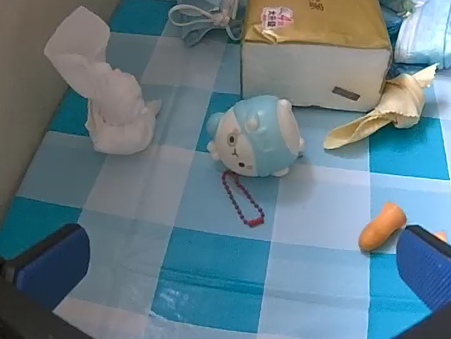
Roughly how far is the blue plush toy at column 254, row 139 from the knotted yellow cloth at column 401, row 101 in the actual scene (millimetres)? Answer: 110 millimetres
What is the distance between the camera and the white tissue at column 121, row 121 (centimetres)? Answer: 27.9 centimetres
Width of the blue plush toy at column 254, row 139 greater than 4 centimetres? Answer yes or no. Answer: yes
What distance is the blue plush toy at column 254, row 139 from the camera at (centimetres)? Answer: 25.9 centimetres
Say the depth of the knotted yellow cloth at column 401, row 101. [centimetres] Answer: 30.1 centimetres
